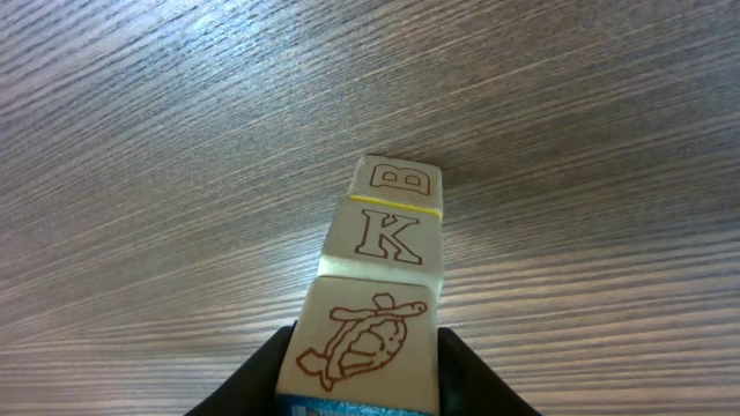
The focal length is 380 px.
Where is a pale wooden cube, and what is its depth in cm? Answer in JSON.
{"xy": [359, 368], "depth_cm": 7.3}
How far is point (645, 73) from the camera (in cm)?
11.0
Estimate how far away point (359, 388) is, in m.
0.070
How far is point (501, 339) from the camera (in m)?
0.180
